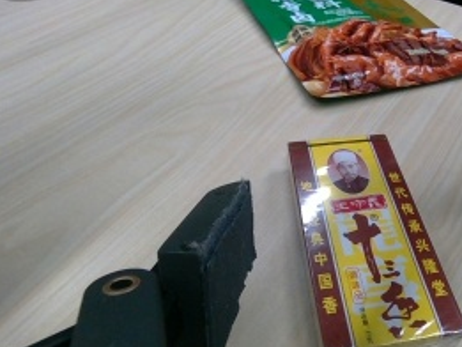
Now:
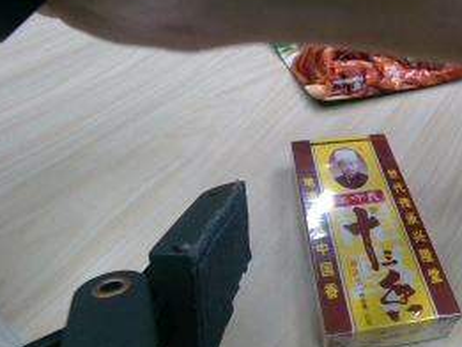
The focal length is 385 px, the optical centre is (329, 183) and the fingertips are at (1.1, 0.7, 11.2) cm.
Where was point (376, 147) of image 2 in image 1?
[376, 149]
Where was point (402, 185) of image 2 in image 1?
[404, 189]
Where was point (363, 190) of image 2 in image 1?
[364, 195]
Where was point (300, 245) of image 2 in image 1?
[296, 253]
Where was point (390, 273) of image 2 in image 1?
[392, 286]
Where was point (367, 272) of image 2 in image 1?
[368, 285]
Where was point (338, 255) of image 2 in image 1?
[337, 266]
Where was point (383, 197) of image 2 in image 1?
[384, 202]
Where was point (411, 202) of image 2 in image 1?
[414, 208]
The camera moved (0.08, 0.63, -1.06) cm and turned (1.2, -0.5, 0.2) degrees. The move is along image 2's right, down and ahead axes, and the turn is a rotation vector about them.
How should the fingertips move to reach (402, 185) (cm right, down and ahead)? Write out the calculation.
Same point in image 1: (404, 189)
Lens distortion: small
Corrected for the turn = (404, 189) rotated by (-1.2, 0.5, -0.2) degrees = (408, 197)
Parallax in y = 197 - 185 = 12 px
Pixels from centre = 197 - 183 = 14 px
Depth = (focal length * move down - pixels from centre * move ahead) / parallax = (385 * 0.63 - 14 * (-1.06)) / 12 = (242.55 - (-14.84)) / 12 = 257.39 / 12 = 21.4 cm
Right of the camera = (x - centre x) * depth / focal length = (402 - 329) * 21.4 / 385 = 4.1 cm
Down from the camera = (y - centre y) * depth / focal length = (185 - 183) * 21.4 / 385 = 0.1 cm
From the fingertips = (right, down, depth) - fingertips = (4.1, 0.1, 21.4) - (1.1, 0.7, 11.2) = (3.0, -0.6, 10.2) cm
Would the fingertips close on that exact spot? no
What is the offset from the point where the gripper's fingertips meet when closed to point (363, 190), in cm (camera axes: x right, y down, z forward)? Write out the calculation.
Same point in image 1: (364, 195)
Lens distortion: small
Corrected for the turn = (364, 195) rotated by (-1.2, 0.5, -0.2) degrees = (367, 203)
Parallax in y = 203 - 190 = 13 px
Pixels from centre = 203 - 183 = 20 px
Depth = (focal length * move down - pixels from centre * move ahead) / parallax = (385 * 0.63 - 20 * (-1.06)) / 13 = (242.55 - (-21.2)) / 13 = 263.75 / 13 = 20.3 cm
Right of the camera = (x - centre x) * depth / focal length = (363 - 329) * 20.3 / 385 = 1.8 cm
Down from the camera = (y - centre y) * depth / focal length = (190 - 183) * 20.3 / 385 = 0.4 cm
From the fingertips = (right, down, depth) - fingertips = (1.8, 0.4, 20.3) - (1.1, 0.7, 11.2) = (0.7, -0.3, 9.1) cm
Would the fingertips close on that exact spot? no
